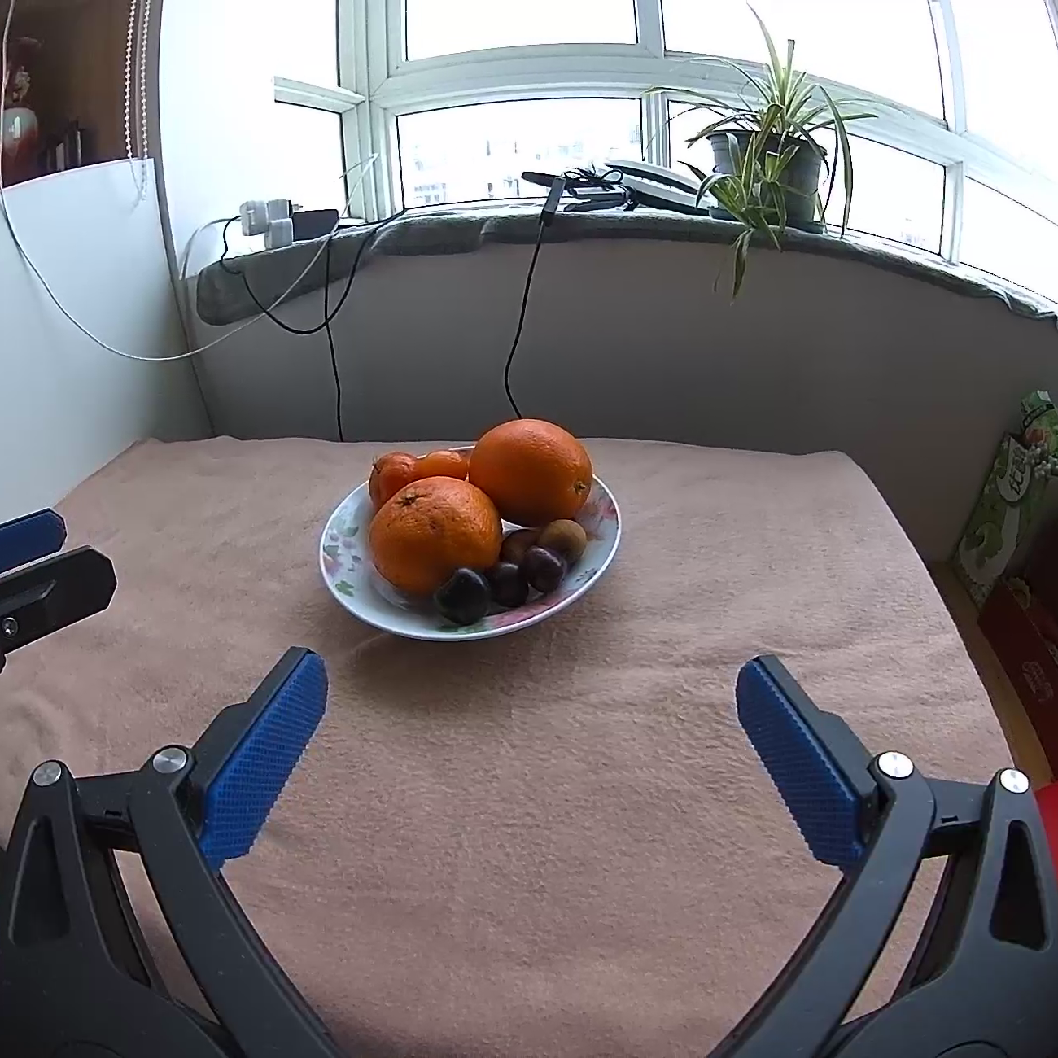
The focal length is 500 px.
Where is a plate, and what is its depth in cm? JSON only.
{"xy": [360, 589], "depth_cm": 26.1}
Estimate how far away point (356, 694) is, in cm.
22.6
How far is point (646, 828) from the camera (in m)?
0.17
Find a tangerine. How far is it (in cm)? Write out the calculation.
Location: (436, 526)
Endpoints: (373, 561), (493, 504)
Apparent size = √((493 - 373)² + (561 - 504)²) = 133 px
Physical size ≈ 7.1 cm
Depth = focal length · physical size / apparent size = 500 · 7.1 / 133 = 26.7 cm
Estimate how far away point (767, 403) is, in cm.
52.4
